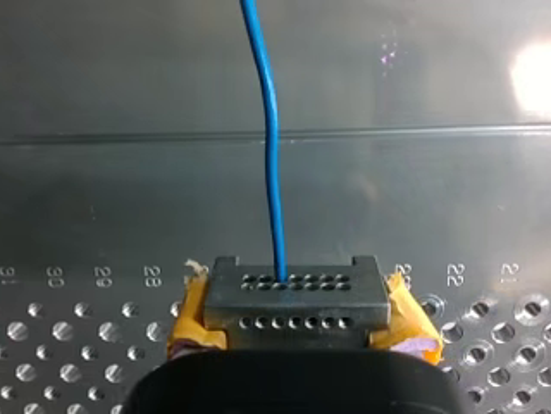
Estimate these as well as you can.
Which of the spot at (481, 21) or the spot at (469, 356) is the shorter distance from the camera?
Answer: the spot at (481, 21)
Find the depth of the spot at (159, 206). Roughly is fine.
Answer: around 201 mm
How much is the distance from the spot at (500, 375) to the spot at (550, 164)? Roughly is fine.
Answer: around 88 mm
Taking depth into account, what's the distance between the spot at (159, 206) and the spot at (469, 356)? Roughly is fine.
Answer: around 138 mm
